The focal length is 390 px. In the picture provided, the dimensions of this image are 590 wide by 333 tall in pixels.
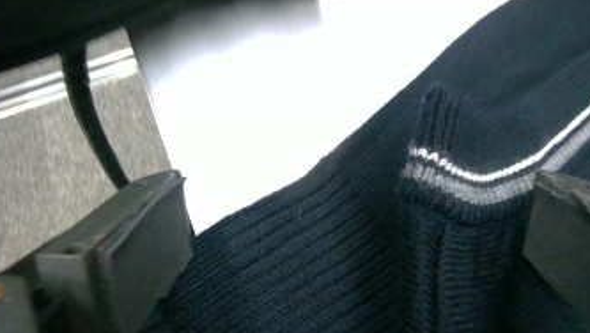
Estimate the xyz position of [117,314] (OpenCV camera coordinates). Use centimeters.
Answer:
(-3.0, 2.5, 6.6)

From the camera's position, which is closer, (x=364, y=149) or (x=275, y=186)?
(x=364, y=149)

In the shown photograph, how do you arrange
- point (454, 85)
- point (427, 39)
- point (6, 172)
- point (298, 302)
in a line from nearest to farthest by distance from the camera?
point (298, 302) → point (454, 85) → point (427, 39) → point (6, 172)

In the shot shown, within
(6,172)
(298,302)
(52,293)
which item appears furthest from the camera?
(6,172)

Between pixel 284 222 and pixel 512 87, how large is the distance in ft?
0.265

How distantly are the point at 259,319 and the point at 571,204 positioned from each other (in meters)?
0.068

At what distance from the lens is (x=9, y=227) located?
33.41 inches

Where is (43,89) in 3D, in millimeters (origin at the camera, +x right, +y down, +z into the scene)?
(-624, -192, 1009)

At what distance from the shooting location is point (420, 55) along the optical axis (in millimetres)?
146

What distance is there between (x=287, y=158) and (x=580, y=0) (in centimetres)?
13.0

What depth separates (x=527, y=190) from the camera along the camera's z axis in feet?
0.289

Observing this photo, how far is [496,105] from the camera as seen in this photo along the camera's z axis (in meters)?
0.107

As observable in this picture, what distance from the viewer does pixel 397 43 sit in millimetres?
149

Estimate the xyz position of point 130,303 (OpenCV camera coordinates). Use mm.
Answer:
(-29, 25, 70)

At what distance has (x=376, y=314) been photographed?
0.277 feet

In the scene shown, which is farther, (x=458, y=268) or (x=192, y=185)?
(x=192, y=185)

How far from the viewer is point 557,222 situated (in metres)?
0.074

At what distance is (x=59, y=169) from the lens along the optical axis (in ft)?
2.970

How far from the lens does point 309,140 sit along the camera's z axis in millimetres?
134

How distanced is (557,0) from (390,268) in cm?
13.2

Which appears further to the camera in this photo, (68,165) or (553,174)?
(68,165)

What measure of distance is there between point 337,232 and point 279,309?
0.022 metres

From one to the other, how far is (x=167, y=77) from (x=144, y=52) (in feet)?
0.050
